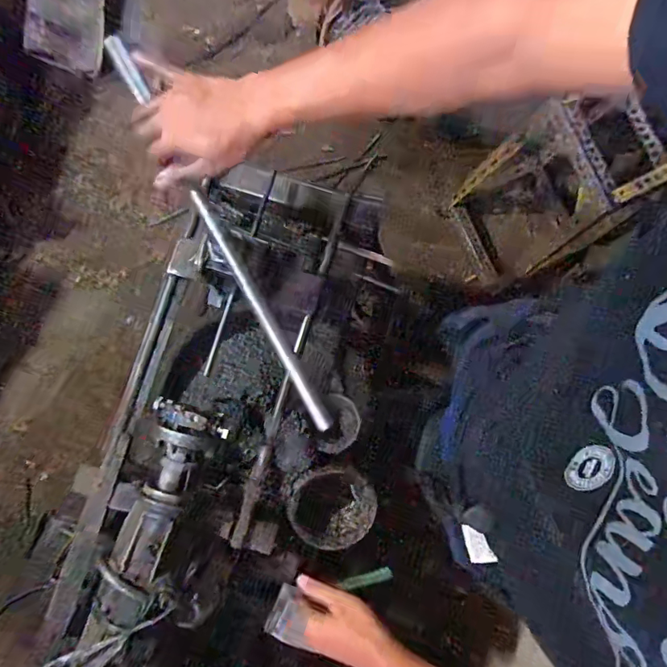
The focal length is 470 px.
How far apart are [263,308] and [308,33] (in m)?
1.239

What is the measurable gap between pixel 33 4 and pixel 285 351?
1.439 metres

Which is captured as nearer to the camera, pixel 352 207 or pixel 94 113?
pixel 352 207

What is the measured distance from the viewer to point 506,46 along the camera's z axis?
30.5cm

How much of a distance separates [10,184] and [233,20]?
872mm

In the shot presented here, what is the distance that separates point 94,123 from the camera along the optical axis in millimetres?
1394

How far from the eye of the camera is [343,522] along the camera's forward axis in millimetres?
692

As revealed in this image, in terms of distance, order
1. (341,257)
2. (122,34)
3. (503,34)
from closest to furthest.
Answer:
1. (503,34)
2. (341,257)
3. (122,34)

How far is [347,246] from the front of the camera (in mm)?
736

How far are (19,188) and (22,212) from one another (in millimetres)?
70

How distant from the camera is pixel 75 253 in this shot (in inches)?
52.28

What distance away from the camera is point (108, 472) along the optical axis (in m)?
0.671

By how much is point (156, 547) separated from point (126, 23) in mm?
1561

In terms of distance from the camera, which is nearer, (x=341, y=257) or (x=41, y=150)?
(x=341, y=257)

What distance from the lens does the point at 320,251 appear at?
0.748 m

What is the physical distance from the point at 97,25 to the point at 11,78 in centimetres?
31.4

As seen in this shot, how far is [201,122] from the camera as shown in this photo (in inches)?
18.13

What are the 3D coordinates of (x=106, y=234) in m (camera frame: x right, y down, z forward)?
(-0.664, -0.291, 1.390)

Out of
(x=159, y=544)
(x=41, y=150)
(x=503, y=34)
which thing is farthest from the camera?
(x=41, y=150)

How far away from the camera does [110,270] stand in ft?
4.453

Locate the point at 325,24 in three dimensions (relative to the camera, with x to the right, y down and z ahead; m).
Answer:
(-0.021, -0.835, 1.282)

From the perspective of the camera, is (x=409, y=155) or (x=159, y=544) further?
(x=409, y=155)

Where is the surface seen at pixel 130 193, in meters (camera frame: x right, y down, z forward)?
(-0.604, -0.416, 1.414)
